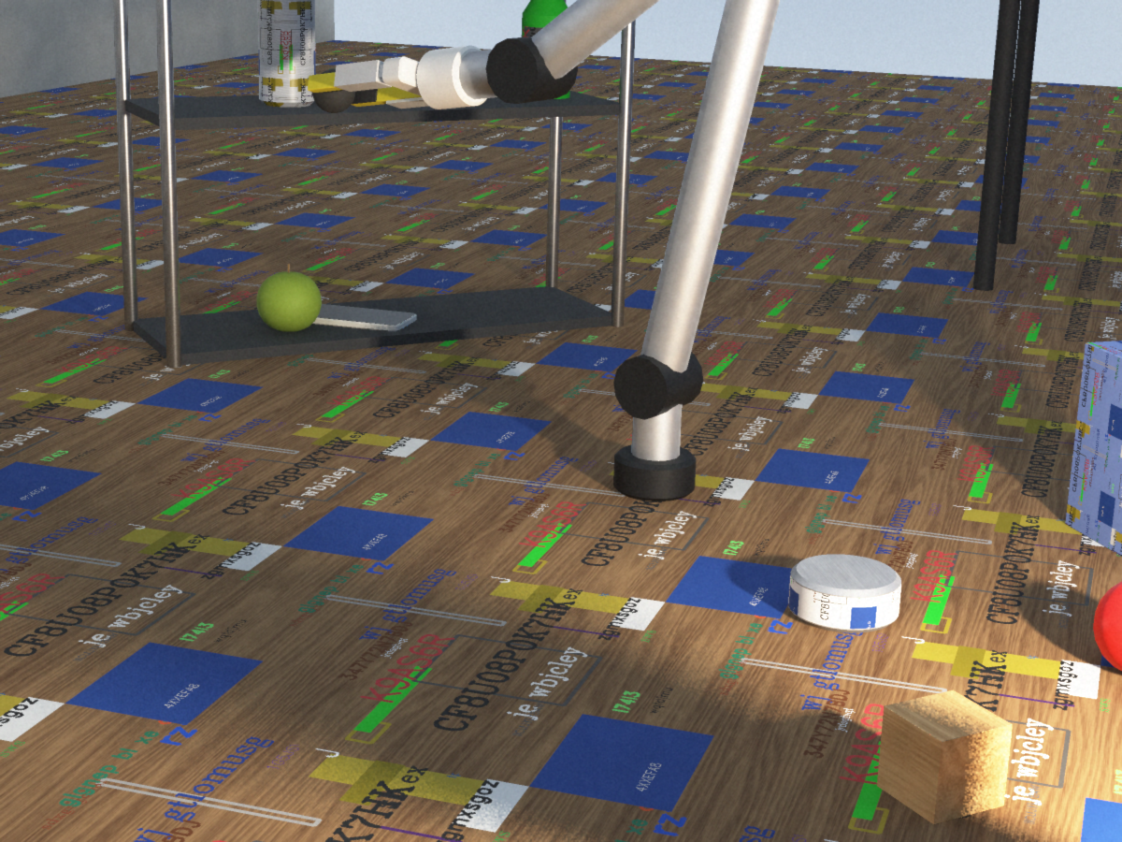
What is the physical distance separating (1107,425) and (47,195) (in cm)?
208.5

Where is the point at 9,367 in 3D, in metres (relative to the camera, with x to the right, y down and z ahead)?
(-0.615, -0.060, 2.088)

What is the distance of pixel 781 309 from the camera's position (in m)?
2.48

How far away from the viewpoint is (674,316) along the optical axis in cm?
166.1

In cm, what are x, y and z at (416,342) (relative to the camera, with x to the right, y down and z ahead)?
(-17.3, -9.4, 224.6)

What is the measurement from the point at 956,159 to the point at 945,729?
291.0 cm

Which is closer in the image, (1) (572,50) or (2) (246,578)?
(2) (246,578)

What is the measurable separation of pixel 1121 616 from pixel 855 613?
194 millimetres

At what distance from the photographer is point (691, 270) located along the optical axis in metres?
1.64

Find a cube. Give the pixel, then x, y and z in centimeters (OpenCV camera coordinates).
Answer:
[943,756], at (23.0, 20.1, 112.3)

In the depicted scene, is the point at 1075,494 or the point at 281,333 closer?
the point at 1075,494

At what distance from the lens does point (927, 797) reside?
3.731 feet

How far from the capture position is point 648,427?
1.70m

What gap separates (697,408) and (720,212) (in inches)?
16.37

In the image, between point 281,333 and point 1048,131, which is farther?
point 1048,131

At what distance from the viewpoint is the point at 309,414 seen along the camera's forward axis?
6.370ft

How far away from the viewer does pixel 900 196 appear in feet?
11.17

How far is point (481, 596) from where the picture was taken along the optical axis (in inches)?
57.88
